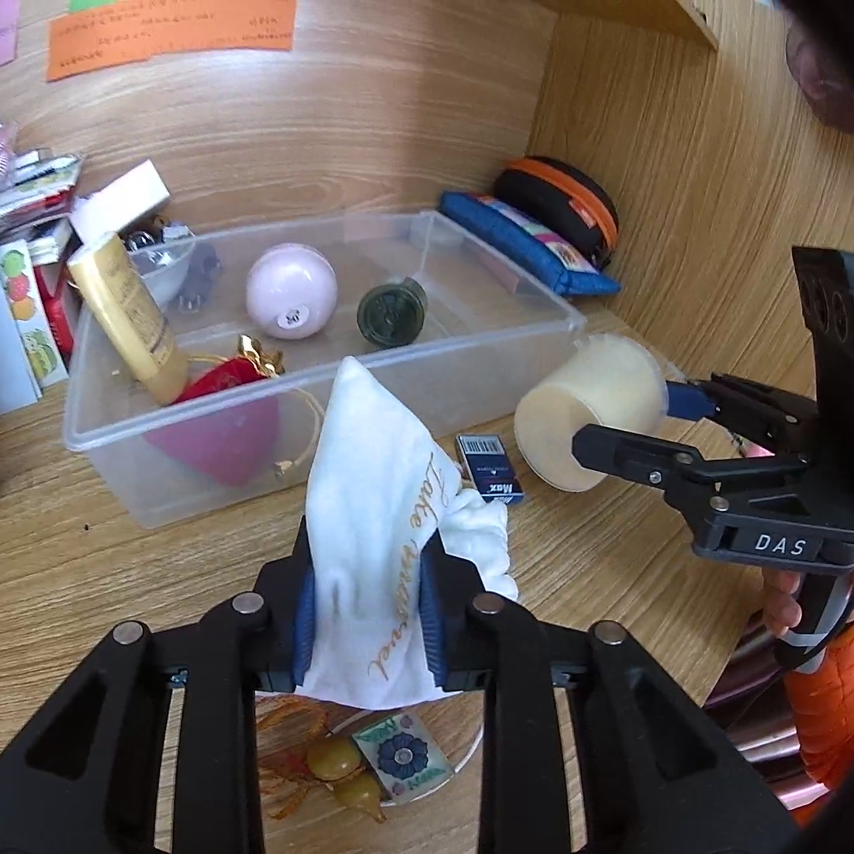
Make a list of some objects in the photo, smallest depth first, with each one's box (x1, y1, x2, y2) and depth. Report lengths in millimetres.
1. square floral ornament: [352, 711, 454, 805], 109 mm
2. red pouch: [145, 336, 282, 487], 153 mm
3. clear plastic box: [64, 212, 585, 528], 208 mm
4. small blue box: [456, 434, 524, 504], 215 mm
5. pink ball: [246, 243, 338, 340], 234 mm
6. dark green jar: [357, 277, 427, 348], 236 mm
7. black orange case: [493, 157, 618, 270], 337 mm
8. blue pouch: [439, 192, 620, 297], 337 mm

